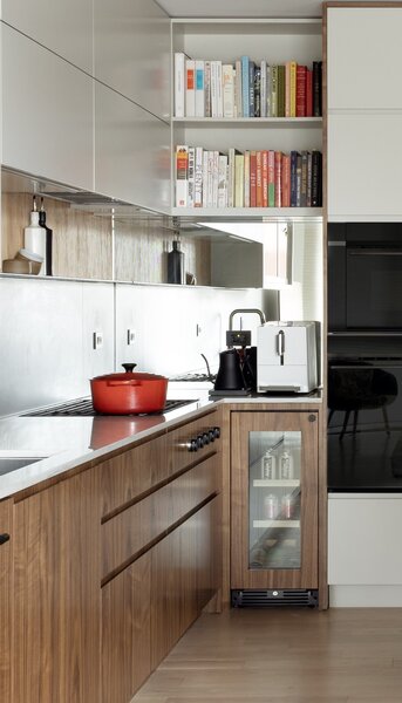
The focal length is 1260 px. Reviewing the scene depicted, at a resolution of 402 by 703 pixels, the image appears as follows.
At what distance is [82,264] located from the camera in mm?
4898

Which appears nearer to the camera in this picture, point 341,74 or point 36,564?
point 36,564

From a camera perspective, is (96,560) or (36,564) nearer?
(36,564)

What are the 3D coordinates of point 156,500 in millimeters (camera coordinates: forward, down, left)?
(3963, 472, 141)

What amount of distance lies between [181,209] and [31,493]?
114 inches

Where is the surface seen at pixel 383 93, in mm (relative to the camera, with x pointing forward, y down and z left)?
(5246, -1080, -764)

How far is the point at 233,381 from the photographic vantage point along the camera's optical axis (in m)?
5.36

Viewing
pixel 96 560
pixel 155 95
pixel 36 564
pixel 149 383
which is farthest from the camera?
pixel 155 95

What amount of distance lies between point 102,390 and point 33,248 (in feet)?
1.78

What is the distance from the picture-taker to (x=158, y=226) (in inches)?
234

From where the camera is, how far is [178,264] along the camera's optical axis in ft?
20.1

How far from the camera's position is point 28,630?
2686 millimetres

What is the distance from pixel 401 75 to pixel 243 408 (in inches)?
60.6

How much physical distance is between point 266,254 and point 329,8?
1341 mm

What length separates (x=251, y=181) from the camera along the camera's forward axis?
5516mm

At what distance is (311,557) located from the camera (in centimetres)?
530

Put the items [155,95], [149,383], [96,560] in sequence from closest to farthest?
1. [96,560]
2. [149,383]
3. [155,95]

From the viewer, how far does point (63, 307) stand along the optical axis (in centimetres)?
475

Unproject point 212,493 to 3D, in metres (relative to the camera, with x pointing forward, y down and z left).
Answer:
(5.06, 0.57, -0.05)

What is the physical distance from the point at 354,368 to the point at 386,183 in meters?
0.79

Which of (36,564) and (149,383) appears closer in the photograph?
(36,564)

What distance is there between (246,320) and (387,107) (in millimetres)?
1760

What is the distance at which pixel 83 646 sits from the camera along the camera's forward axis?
10.3 feet
